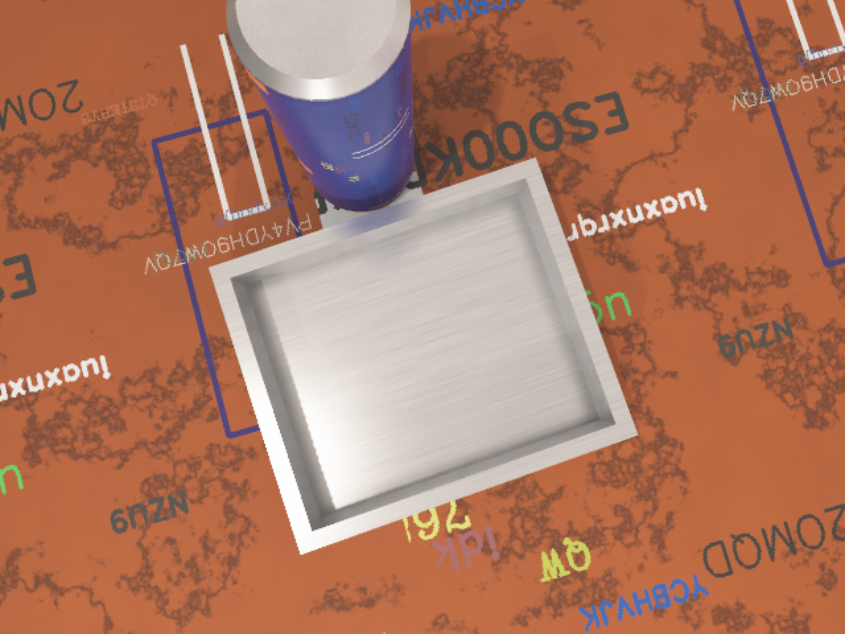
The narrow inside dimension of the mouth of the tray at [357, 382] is 115 millimeters.
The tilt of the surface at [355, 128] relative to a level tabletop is 90 degrees.
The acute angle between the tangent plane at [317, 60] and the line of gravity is 90 degrees.
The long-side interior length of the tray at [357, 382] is 139 millimeters.
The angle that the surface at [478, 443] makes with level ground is 0 degrees.
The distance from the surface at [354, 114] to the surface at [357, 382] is 138 millimeters.
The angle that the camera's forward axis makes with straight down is 5 degrees.
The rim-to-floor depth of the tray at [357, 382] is 23 millimeters.
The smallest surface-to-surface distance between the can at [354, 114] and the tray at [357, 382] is 8 millimeters.
